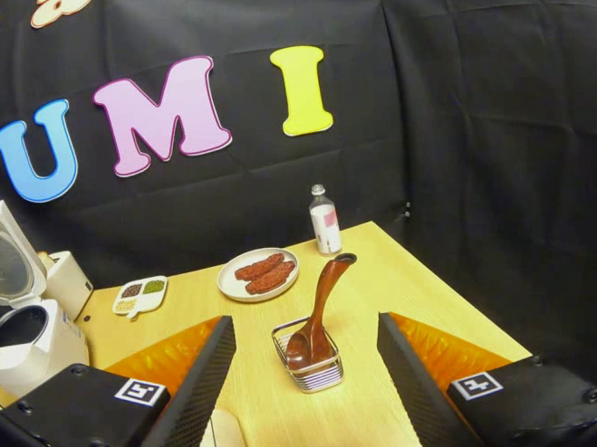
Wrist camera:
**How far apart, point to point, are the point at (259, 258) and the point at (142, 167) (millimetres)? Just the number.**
434

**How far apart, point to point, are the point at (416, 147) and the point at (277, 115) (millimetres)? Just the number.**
466

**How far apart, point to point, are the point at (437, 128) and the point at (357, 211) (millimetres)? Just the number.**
405

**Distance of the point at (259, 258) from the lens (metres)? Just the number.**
0.745

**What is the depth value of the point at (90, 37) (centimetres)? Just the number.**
49.8

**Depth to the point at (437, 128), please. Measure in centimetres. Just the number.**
77.1

